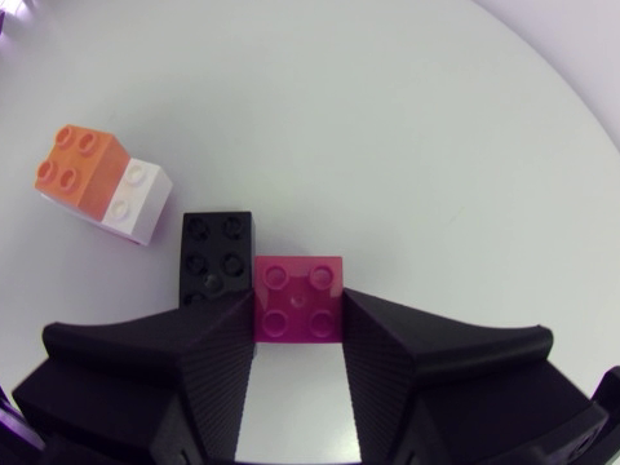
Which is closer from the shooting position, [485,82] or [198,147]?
[198,147]

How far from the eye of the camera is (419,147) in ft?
0.545

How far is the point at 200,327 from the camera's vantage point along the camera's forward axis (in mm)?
60

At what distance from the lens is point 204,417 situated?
0.168 feet

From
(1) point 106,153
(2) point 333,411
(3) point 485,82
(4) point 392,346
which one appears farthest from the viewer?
(3) point 485,82

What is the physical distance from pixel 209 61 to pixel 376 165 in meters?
0.136

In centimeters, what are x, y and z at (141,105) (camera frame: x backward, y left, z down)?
(-15.8, 11.2, -8.3)

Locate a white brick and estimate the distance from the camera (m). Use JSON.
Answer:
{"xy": [140, 195], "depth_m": 0.103}

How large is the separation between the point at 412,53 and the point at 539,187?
0.475ft

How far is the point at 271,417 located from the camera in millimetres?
119

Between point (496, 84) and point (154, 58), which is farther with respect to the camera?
point (496, 84)

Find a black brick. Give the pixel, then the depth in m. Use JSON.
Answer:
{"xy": [217, 256], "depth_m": 0.118}

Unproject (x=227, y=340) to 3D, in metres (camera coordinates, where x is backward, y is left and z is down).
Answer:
(-0.072, 0.021, 0.029)

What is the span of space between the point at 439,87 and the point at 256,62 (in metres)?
0.135

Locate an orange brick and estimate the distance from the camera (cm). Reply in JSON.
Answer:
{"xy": [82, 164], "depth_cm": 8.4}

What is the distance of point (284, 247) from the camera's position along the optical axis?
143mm

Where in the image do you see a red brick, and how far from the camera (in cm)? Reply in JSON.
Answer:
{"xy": [297, 297], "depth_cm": 10.4}

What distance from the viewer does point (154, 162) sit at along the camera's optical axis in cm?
14.8

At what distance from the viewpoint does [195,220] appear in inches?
4.78

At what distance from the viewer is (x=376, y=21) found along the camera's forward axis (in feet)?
0.663

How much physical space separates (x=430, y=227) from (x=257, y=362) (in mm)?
113
